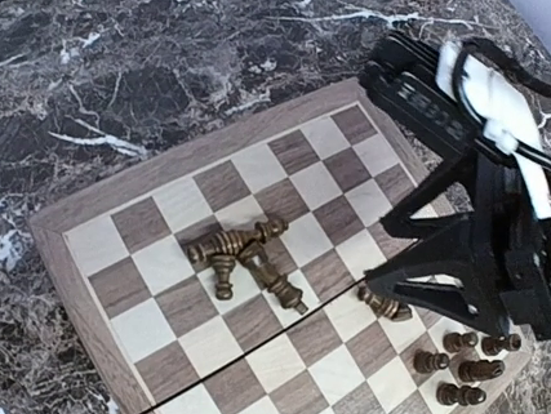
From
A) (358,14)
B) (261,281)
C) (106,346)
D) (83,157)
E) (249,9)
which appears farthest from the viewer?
(358,14)

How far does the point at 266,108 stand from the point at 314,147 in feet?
0.153

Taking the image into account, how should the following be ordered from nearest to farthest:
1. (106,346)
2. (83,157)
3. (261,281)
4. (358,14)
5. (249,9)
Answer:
1. (106,346)
2. (261,281)
3. (83,157)
4. (249,9)
5. (358,14)

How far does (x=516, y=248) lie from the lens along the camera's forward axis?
0.508 feet

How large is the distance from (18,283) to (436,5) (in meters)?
0.536

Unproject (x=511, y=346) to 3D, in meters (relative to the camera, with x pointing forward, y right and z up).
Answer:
(0.282, 0.174, -0.100)

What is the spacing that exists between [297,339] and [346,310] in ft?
0.132

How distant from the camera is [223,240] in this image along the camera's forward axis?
26.9 centimetres

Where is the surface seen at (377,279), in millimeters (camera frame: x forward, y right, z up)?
(227, 54, -38)

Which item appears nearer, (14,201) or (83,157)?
(14,201)

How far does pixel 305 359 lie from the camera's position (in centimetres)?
27.0

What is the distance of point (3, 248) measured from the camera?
0.265m

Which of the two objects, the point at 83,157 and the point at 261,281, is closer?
the point at 261,281

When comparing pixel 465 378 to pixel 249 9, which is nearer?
pixel 465 378

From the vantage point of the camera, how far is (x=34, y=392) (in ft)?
0.782

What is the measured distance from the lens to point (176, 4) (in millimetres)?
380

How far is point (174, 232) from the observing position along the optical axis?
278mm

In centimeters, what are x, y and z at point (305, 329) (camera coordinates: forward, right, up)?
(27.7, 1.9, -7.9)

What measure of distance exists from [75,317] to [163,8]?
285 mm

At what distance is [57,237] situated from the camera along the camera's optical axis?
0.839ft

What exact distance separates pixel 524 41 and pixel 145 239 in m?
0.566

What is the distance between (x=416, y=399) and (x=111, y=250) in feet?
0.751

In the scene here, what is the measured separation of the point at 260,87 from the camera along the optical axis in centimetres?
36.9
